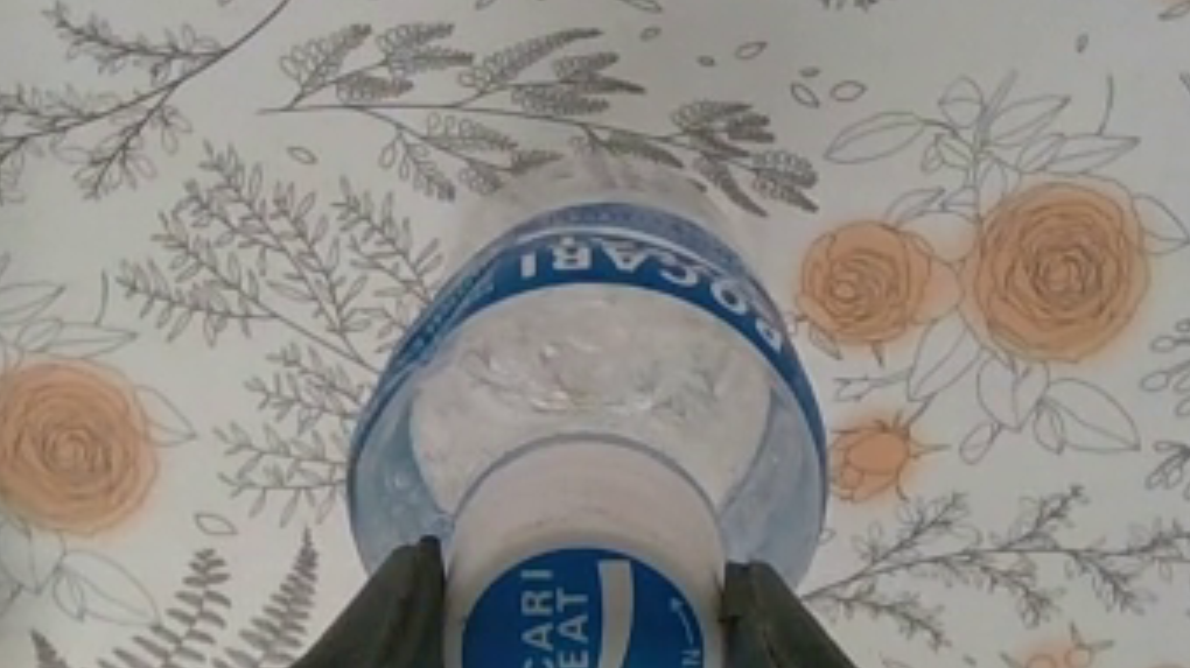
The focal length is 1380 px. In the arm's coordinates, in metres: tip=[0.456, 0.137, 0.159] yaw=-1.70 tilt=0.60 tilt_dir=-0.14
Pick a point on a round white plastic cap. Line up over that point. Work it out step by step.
Round white plastic cap: at (582, 554)
Going straight down, the gripper lands at: (592, 587)
Gap right in the picture ~ -0.001 m
Gap up in the picture ~ 0.009 m
Picture right, in the arm's axes = (cos(yaw), sin(yaw)) = (cos(-1.70), sin(-1.70)) = (-0.129, -0.992)
Picture up, in the arm's axes = (-sin(yaw), cos(yaw)) = (0.992, -0.129)
Move = gap right * picture right + gap up * picture up = -0.001 * (-0.129, -0.992) + 0.009 * (0.992, -0.129) = (0.009, 0.000) m
Goal = tip + move = (0.456, 0.137) + (0.009, 0.000) = (0.465, 0.137) m
Length of the move = sqrt(0.009**2 + 0.000**2) = 0.009 m
Lined up before moving (within 0.02 m)? 0.009 < 0.02, so yes
